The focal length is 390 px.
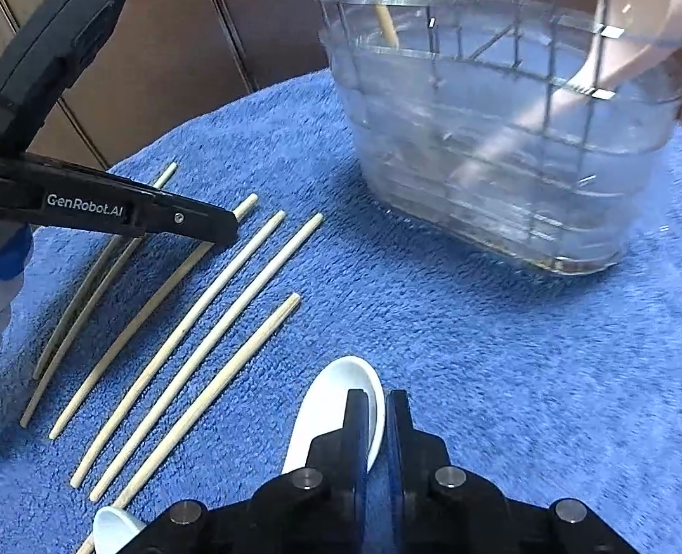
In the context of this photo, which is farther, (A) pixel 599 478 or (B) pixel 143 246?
(B) pixel 143 246

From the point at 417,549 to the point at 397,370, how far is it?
0.084 meters

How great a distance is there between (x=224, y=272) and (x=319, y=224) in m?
0.053

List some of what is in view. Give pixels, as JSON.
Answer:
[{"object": "clear utensil holder", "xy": [508, 167]}, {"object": "pink spoon", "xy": [635, 21]}, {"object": "white spoon", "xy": [337, 401]}]

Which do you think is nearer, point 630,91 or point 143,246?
point 630,91

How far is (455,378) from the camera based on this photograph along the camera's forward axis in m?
0.135

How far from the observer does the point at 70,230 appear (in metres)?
0.270

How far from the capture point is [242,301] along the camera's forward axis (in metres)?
0.177

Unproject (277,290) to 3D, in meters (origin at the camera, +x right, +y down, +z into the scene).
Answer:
(-0.029, 0.006, 0.178)

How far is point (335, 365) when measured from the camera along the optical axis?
5.36 inches

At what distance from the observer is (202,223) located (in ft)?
0.616

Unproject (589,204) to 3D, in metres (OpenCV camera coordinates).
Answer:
(0.082, -0.026, 0.111)

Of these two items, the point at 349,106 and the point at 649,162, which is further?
the point at 349,106

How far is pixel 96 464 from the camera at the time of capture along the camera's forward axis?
0.148 metres

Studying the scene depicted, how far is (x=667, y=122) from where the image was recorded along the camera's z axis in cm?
8.0

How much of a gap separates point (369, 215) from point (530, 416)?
0.389 feet

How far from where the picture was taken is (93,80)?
0.365 m

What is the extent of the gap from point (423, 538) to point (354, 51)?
150 millimetres
